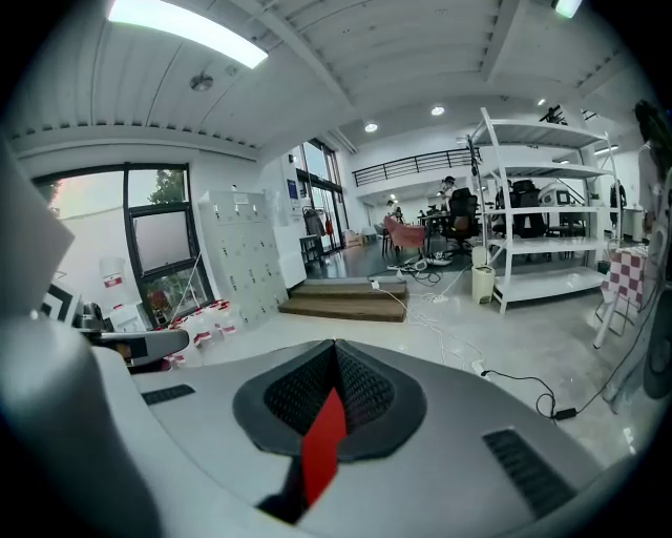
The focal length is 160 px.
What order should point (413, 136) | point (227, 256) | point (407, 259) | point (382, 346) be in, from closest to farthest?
point (382, 346) < point (227, 256) < point (407, 259) < point (413, 136)

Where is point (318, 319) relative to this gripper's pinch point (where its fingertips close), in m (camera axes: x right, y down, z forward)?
(-0.220, 0.620, 1.814)

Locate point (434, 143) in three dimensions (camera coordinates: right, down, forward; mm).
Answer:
(3845, -4857, 4749)

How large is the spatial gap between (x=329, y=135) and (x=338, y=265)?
201.90 inches

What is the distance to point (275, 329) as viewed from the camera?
1839mm

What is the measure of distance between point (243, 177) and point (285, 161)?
4.397ft

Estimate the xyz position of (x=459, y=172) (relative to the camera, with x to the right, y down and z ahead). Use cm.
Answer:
(485.7, -370.6, 482.0)

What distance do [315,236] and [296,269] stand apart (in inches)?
40.99

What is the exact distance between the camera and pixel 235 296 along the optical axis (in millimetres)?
1714

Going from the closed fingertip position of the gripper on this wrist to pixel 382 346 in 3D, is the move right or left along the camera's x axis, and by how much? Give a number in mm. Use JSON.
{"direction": "right", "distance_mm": 409}

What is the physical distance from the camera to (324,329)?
5.588ft

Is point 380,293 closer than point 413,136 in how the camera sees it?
Yes

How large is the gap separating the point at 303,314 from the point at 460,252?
8.526 feet

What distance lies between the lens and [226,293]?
1.74 m

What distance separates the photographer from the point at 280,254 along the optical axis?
2.42m

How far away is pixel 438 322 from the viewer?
1372mm

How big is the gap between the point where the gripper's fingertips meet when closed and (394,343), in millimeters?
1425

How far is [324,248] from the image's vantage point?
5.00 meters

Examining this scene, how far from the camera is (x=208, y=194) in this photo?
1.46m

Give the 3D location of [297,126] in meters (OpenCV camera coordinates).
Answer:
(-0.626, -2.236, 2.017)

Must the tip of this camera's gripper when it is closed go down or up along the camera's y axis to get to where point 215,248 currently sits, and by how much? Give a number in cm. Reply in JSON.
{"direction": "up", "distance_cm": 26.4}

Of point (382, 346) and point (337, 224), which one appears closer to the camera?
point (382, 346)

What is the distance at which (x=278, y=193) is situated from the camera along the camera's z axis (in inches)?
117.02

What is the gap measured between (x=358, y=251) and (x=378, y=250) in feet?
2.06

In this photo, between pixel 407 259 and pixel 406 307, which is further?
pixel 407 259

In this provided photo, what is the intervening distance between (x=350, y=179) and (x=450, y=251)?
523.4cm

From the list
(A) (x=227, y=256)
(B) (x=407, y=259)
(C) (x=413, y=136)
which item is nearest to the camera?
(A) (x=227, y=256)
